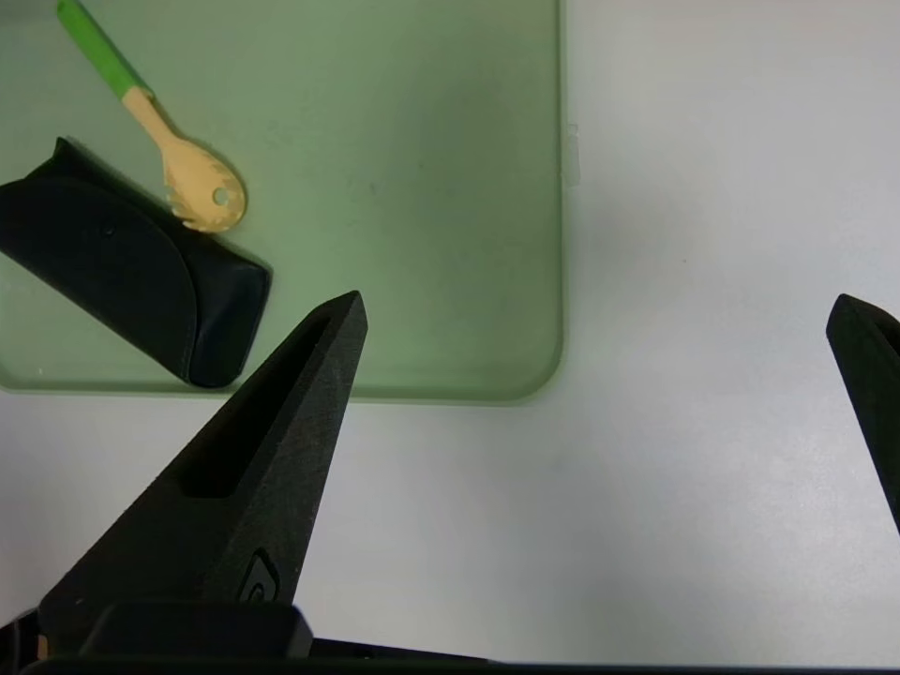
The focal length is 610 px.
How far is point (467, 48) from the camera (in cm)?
31.1
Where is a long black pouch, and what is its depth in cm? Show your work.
Position in the image: (147, 273)
Opposite edges: (11, 183), (251, 342)
Size in pixels = sqrt((251 - 11)**2 + (342 - 183)**2) = 288 px
True size ~ 16.0 cm
Depth = focal length * true size / size in pixels = 610 * 16.0 / 288 = 33.9 cm
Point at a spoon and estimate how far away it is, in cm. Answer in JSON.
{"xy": [205, 188], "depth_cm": 33.6}
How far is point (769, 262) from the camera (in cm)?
29.0
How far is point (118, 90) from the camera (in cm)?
34.1
